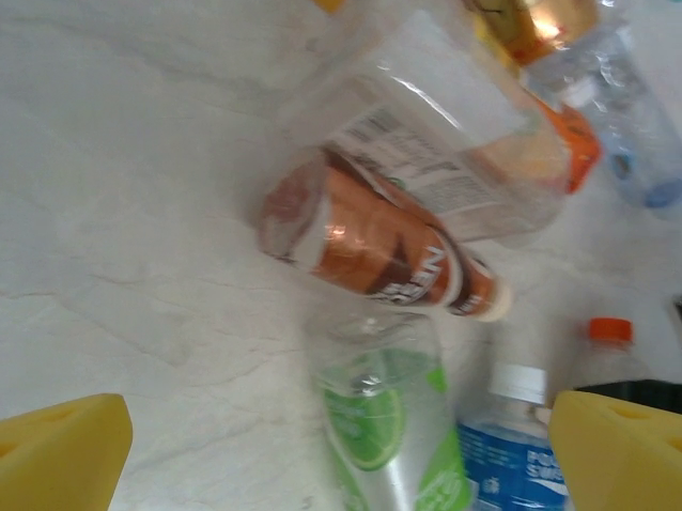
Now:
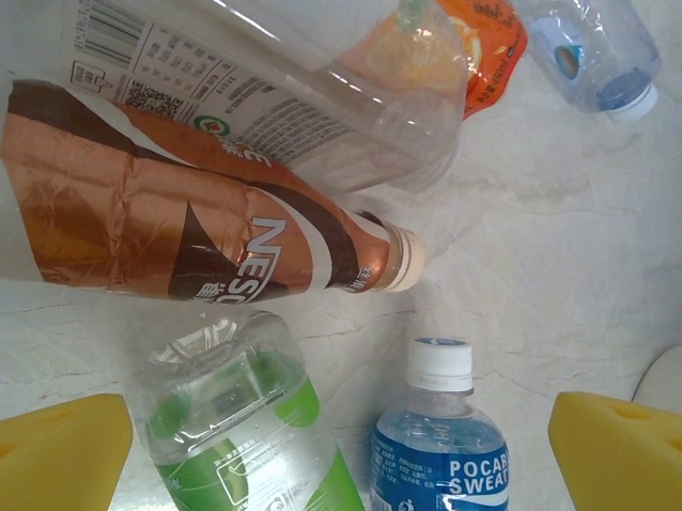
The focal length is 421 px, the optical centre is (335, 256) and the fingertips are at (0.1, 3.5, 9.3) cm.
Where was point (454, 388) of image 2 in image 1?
[531, 399]
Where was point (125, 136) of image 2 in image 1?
[371, 186]
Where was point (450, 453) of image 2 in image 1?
[528, 445]
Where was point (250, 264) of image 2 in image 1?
[420, 275]
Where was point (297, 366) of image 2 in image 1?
[427, 357]
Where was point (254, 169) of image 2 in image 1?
[427, 216]
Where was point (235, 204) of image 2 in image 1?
[419, 236]
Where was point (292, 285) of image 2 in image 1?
[434, 297]
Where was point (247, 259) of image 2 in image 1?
[420, 271]
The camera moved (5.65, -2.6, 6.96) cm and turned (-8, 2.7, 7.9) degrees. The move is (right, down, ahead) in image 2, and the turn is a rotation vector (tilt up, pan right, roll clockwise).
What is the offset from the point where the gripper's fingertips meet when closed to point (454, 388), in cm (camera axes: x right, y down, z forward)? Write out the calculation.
Same point in image 1: (531, 399)
Lens distortion: small
Corrected for the turn = (531, 399) rotated by (8, -2.7, -7.9) degrees = (514, 309)
Disparity in y = 309 - 388 = -79 px
Pixels from centre = 309 - 256 = 53 px
Depth = (focal length * move down - pixels from centre * move ahead) / disparity = (421 * (-2.6) - 53 * 6.96) / (-79) = (-1094.6 - 368.88) / (-79) = -1463.48 / (-79) = 18.5 cm
Right of the camera = (x - centre x) * depth / focal length = (454 - 335) * 18.5 / 421 = 5.2 cm
Down from the camera = (y - centre y) * depth / focal length = (388 - 256) * 18.5 / 421 = 5.8 cm
From the fingertips = (right, down, depth) - fingertips = (5.2, 5.8, 18.5) - (0.1, 3.5, 9.3) = (5.1, 2.3, 9.2) cm
If I closed now, would that point be between the fingertips? no
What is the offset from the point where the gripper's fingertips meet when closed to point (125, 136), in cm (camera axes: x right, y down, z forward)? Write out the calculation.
Same point in image 1: (371, 186)
Lens distortion: small
Corrected for the turn = (371, 186) rotated by (8, -2.7, -7.9) degrees = (338, 121)
Disparity in x = 338 - 125 = 213 px
Pixels from centre = 338 - 335 = 3 px
Depth = (focal length * move right - pixels from centre * move ahead) / disparity = (421 * 5.65 - 3 * 6.96) / 213 = (2378.65 - 20.88) / 213 = 2357.77 / 213 = 11.1 cm
Right of the camera = (x - centre x) * depth / focal length = (125 - 335) * 11.1 / 421 = -5.5 cm
Down from the camera = (y - centre y) * depth / focal length = (136 - 256) * 11.1 / 421 = -3.2 cm
From the fingertips = (right, down, depth) - fingertips = (-5.5, -3.2, 11.1) - (0.1, 3.5, 9.3) = (-5.6, -6.7, 1.8) cm
If I closed now, would that point be between the fingertips? no
